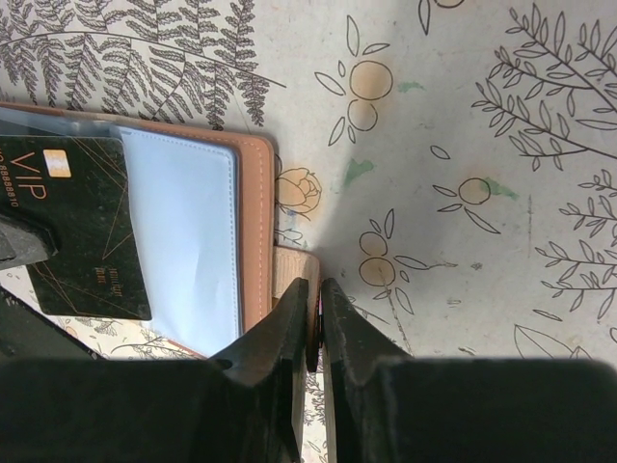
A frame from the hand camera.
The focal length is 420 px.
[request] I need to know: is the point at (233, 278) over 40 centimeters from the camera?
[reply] no
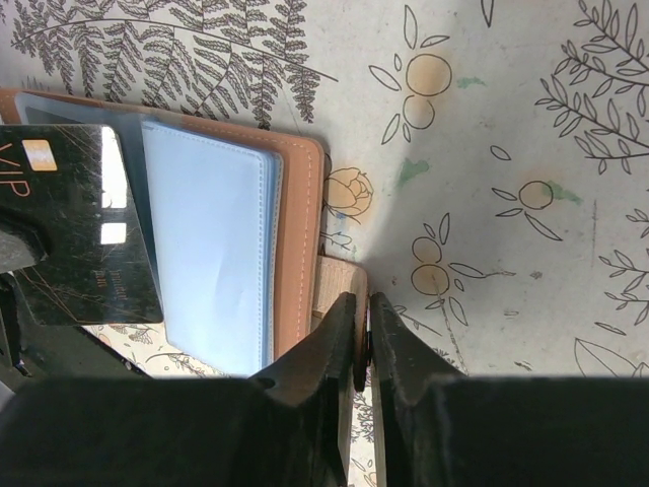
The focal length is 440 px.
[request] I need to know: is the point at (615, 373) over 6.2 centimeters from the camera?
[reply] yes
